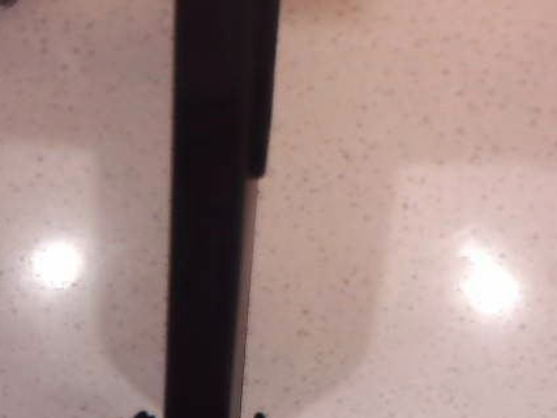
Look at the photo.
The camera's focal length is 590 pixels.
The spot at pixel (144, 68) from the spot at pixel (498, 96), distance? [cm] 9.1 cm.
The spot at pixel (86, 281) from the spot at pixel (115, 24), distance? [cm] 7.2 cm.
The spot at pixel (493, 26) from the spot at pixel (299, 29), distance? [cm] 4.8 cm.
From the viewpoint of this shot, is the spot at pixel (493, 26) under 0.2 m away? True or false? True.
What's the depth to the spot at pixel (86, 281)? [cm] 17.0 cm.
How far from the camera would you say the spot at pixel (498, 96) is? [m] 0.152 m.
